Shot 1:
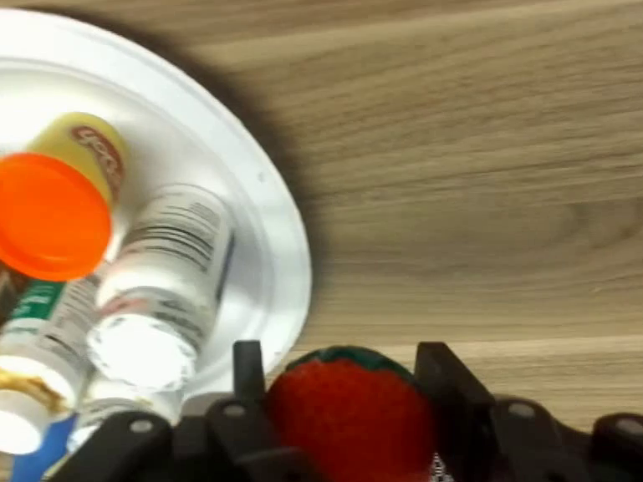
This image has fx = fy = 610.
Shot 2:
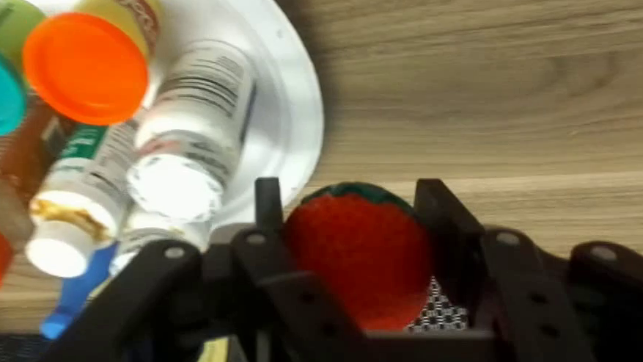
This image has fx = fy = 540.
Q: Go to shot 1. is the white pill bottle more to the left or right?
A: left
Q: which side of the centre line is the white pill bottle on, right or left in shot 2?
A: left
